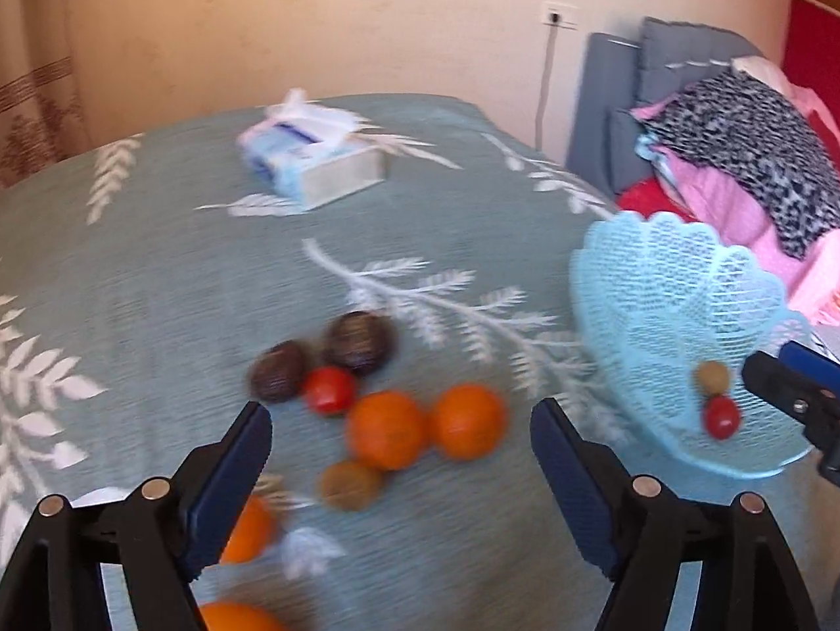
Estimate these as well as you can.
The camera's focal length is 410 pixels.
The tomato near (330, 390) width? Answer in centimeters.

2.8 cm

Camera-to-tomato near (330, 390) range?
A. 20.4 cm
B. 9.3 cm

A

